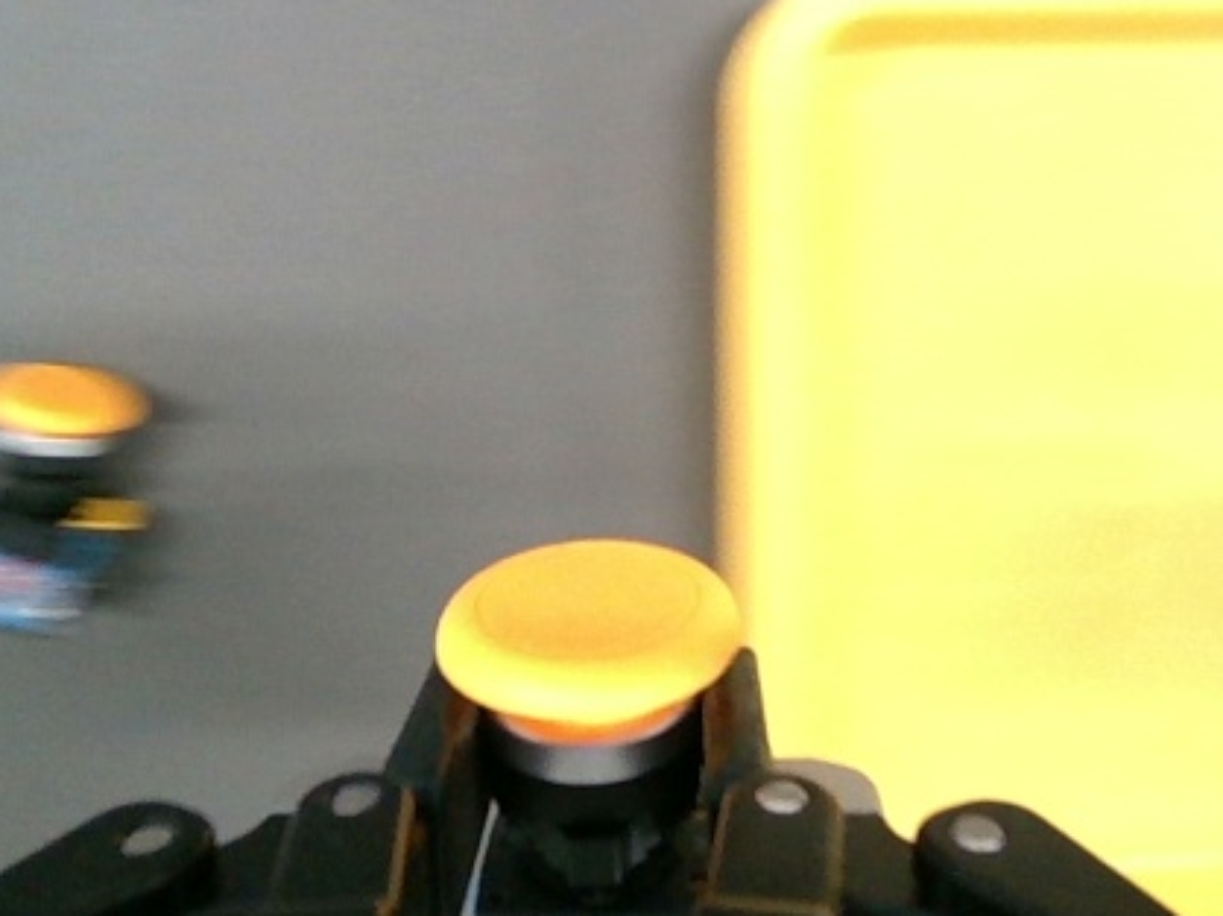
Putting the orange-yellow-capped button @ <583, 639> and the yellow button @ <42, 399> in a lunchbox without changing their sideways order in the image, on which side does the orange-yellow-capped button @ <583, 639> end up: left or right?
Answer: right
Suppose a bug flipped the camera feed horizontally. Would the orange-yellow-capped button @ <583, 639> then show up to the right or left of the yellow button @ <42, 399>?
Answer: left
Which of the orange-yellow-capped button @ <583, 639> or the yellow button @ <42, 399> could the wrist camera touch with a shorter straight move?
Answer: the orange-yellow-capped button
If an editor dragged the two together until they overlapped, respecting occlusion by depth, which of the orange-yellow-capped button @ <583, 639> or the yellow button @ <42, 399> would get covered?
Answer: the yellow button
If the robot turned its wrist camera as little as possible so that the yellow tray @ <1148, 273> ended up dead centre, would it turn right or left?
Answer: right
